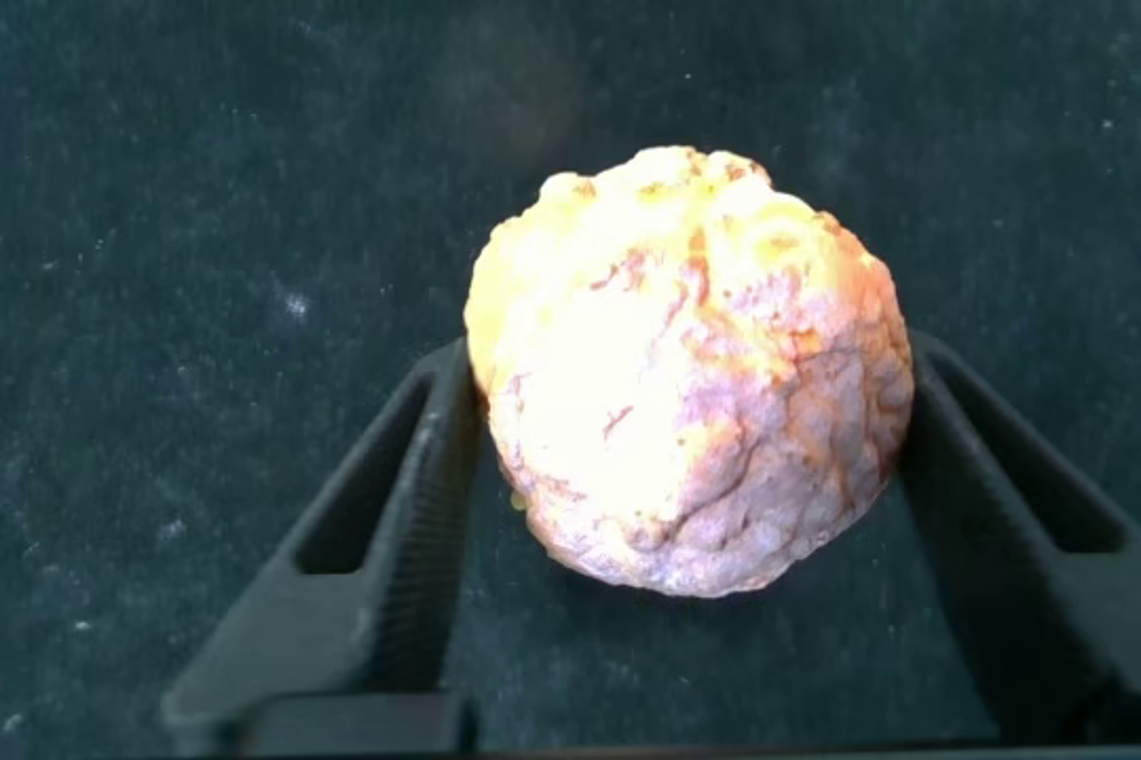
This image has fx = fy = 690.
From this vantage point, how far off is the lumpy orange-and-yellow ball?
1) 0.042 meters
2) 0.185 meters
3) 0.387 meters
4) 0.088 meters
4
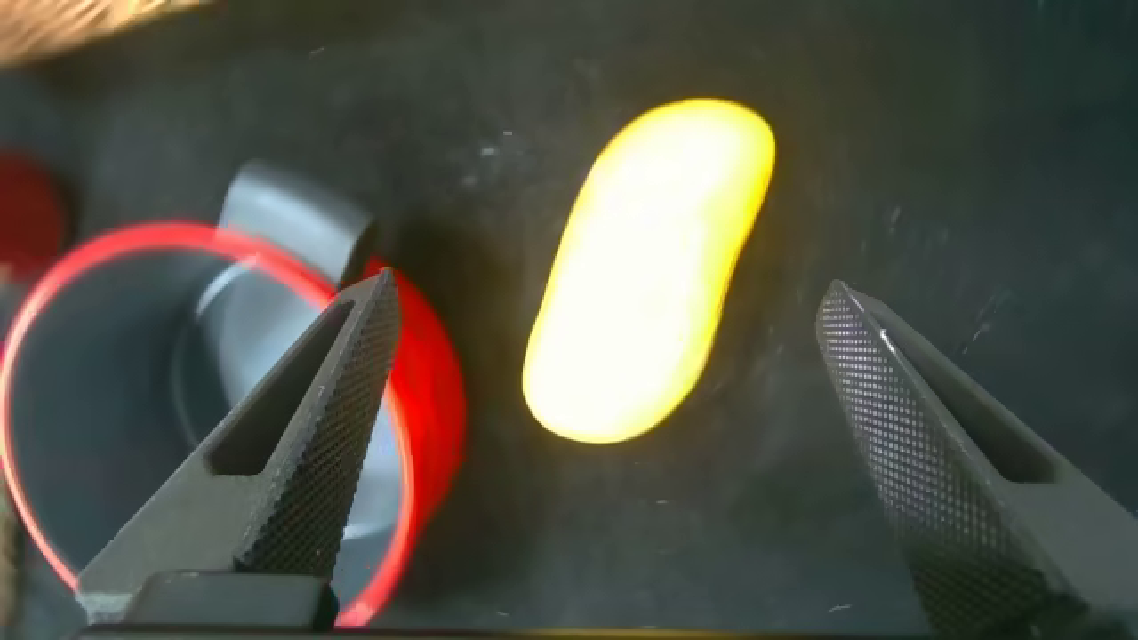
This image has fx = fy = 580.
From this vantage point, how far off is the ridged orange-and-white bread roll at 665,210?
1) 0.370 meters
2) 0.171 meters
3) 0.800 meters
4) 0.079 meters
2
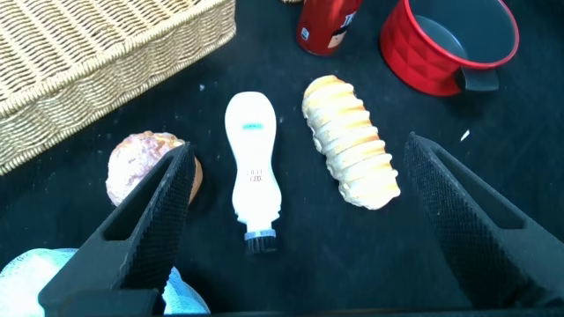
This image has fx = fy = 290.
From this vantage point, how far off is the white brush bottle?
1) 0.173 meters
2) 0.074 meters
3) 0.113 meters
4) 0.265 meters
4
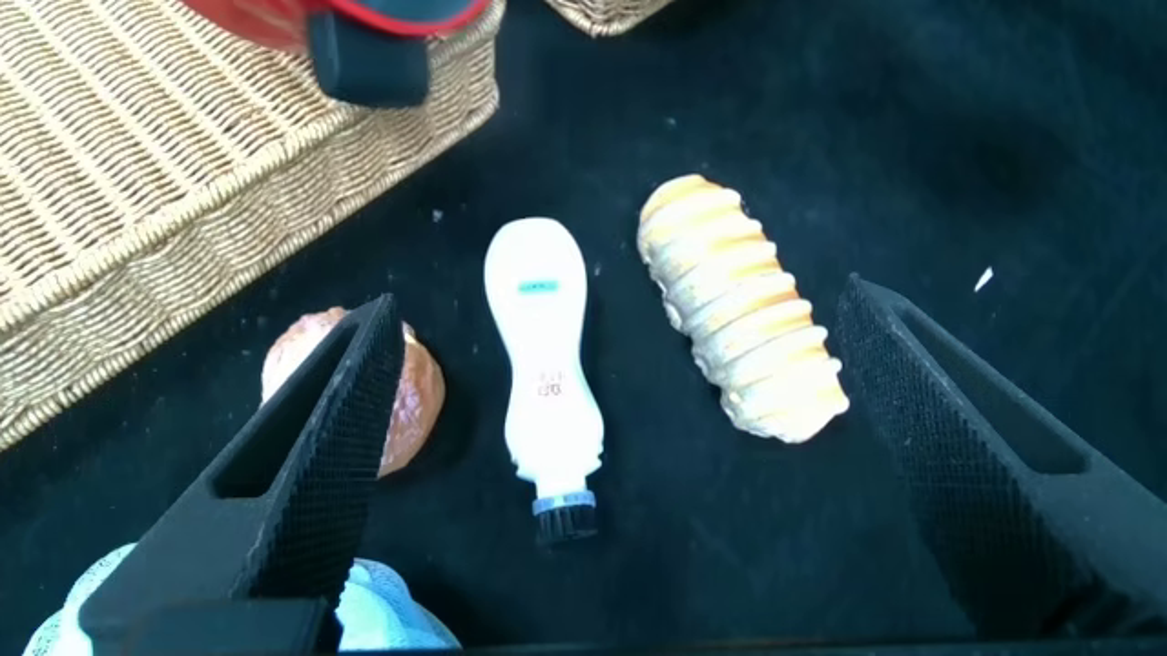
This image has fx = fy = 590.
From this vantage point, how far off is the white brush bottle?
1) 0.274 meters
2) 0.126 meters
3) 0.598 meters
1
